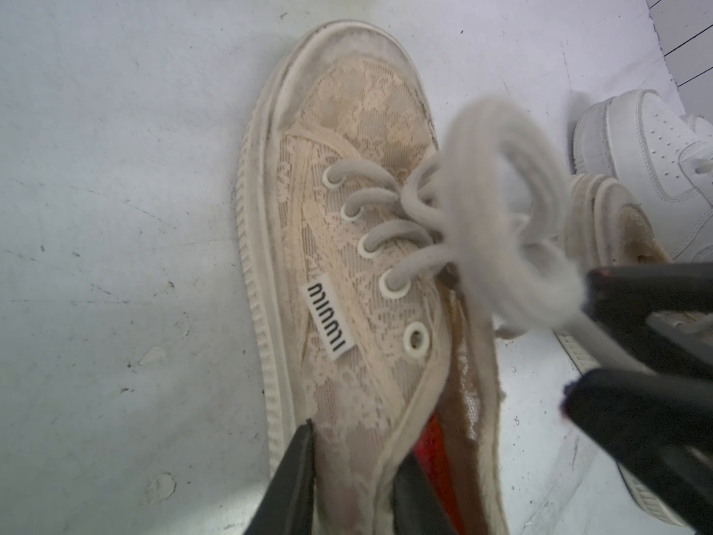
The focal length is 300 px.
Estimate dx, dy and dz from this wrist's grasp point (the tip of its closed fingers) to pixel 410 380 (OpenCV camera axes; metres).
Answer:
(0.019, -0.022, -0.014)

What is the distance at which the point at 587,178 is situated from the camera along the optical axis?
209 millimetres

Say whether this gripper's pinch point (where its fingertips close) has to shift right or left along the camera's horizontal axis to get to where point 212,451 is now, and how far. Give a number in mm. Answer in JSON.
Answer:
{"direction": "left", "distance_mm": 54}

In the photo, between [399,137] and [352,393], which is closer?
[352,393]

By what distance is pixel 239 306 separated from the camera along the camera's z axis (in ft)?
0.43

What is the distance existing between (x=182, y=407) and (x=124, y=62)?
0.466 ft

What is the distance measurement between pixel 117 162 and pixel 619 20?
586 mm

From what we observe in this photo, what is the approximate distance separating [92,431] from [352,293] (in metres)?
0.11

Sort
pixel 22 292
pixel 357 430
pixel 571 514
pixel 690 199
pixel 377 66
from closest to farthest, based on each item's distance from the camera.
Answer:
pixel 357 430
pixel 22 292
pixel 377 66
pixel 571 514
pixel 690 199

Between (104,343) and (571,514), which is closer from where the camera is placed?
(104,343)

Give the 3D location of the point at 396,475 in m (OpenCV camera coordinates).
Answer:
(0.009, 0.045, 0.070)

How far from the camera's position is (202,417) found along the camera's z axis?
0.12 meters

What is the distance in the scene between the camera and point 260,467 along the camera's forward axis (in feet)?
0.41

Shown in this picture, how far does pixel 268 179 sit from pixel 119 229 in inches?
2.54

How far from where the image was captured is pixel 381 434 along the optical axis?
0.07 m

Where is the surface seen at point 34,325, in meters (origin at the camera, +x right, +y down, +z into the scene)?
(-0.114, 0.019, 0.100)

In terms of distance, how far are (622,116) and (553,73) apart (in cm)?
7.6

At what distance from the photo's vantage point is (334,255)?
10.0cm

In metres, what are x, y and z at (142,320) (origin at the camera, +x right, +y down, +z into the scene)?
(-0.086, 0.020, 0.115)

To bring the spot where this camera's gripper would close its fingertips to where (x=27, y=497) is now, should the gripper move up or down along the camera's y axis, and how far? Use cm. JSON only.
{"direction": "down", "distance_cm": 2.0}

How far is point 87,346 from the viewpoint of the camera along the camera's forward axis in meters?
0.11

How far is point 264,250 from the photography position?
0.11 m

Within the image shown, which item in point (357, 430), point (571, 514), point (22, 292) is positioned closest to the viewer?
point (357, 430)

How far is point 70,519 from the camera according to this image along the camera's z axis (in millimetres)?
96

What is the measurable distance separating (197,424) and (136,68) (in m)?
0.15

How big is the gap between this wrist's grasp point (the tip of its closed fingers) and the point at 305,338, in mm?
31
